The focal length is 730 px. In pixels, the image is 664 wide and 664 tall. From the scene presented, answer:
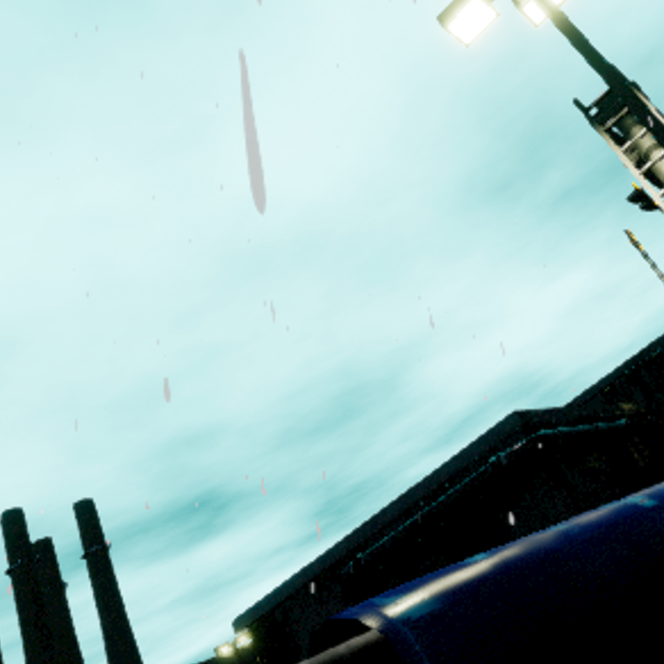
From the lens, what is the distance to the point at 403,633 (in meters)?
1.05

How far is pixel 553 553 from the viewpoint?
146 centimetres

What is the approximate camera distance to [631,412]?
46.2 meters

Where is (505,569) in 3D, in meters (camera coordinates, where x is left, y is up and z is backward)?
(-0.32, -0.41, -1.33)

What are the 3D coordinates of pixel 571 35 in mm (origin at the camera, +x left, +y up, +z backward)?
(-3054, 3768, -8529)

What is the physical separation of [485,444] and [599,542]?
34727mm

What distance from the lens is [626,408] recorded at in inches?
1816

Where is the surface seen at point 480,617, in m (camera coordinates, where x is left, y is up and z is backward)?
(-0.24, -0.43, -1.18)

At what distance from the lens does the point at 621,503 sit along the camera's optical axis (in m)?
1.94

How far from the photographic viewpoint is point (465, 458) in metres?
36.0

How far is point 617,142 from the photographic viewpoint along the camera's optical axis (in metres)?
11.2

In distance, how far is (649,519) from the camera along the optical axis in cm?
188

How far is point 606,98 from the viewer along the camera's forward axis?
1106cm
